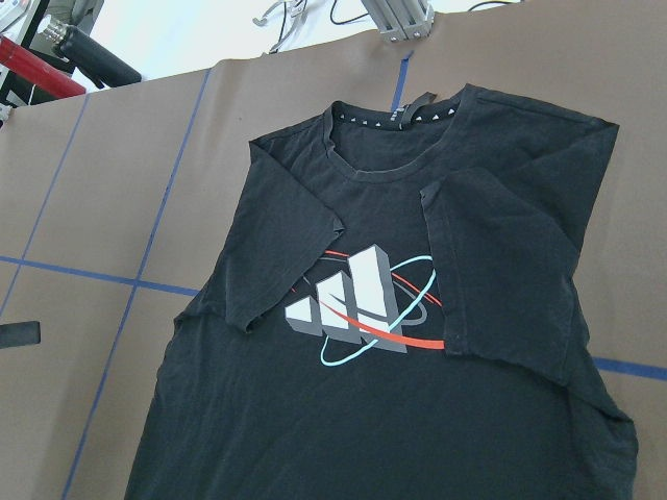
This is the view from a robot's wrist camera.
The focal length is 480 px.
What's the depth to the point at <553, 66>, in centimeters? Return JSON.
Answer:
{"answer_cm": 51.2}
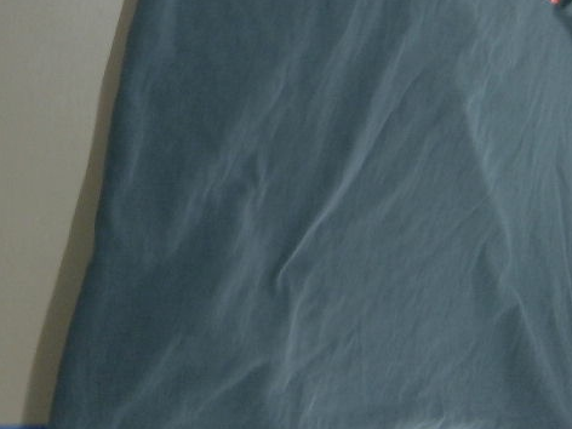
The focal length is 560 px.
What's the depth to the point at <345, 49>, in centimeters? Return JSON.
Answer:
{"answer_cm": 31.6}
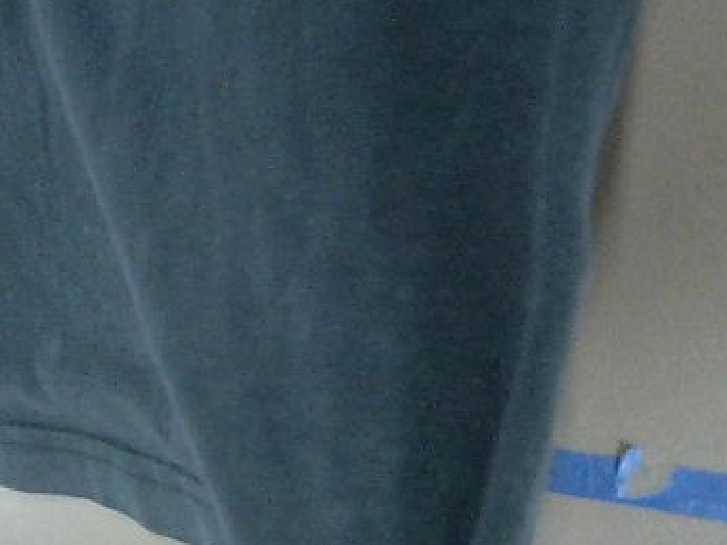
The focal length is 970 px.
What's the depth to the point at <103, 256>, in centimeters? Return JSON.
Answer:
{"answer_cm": 23.1}
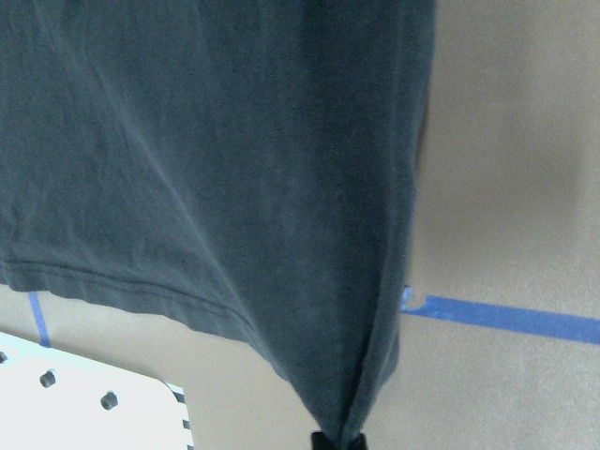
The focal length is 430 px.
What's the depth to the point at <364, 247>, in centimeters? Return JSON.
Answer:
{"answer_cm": 16.5}
